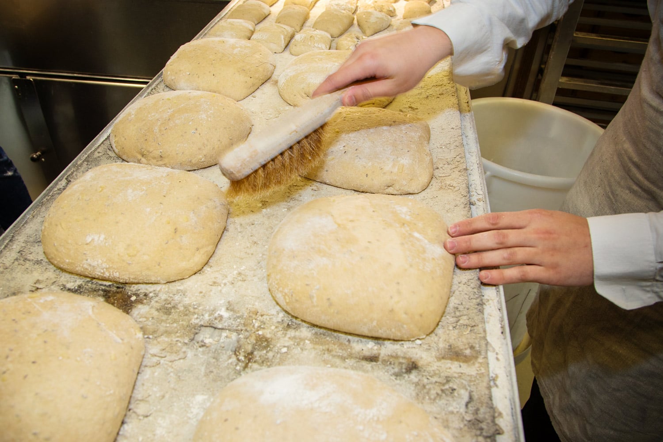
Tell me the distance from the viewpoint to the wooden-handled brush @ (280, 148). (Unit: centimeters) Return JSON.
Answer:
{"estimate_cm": 59.8}
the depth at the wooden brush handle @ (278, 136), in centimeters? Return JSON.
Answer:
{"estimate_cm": 58.9}
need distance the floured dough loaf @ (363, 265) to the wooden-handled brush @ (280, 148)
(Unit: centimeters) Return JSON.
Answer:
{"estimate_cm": 17.1}
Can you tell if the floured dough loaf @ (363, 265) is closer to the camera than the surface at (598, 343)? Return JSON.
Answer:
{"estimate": true}
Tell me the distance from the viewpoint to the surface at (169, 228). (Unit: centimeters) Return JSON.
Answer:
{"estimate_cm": 62.7}
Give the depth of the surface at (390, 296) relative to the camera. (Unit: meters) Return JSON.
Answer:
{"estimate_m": 0.562}
